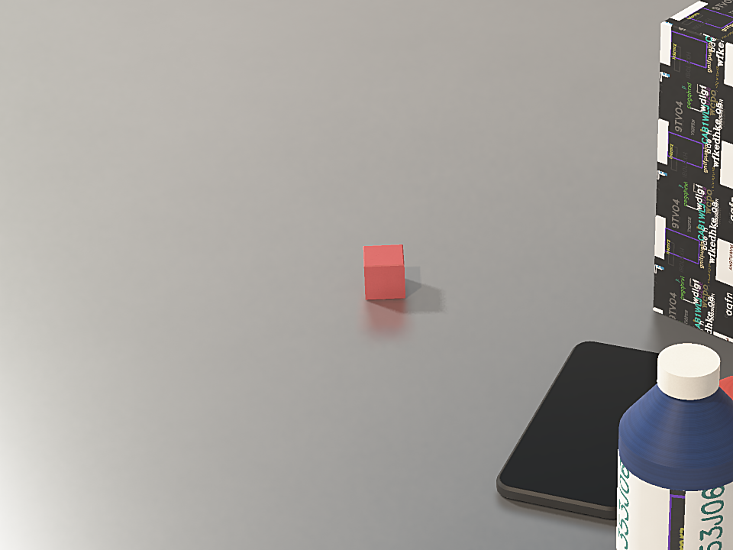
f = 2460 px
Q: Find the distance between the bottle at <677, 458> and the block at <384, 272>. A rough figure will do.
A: 1 foot.
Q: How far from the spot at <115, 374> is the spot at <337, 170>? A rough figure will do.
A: 1 foot.
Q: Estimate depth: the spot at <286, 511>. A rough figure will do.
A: 4 feet.
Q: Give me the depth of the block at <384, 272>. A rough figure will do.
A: 5 feet.
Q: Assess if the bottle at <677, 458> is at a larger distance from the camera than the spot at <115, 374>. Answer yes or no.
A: No.
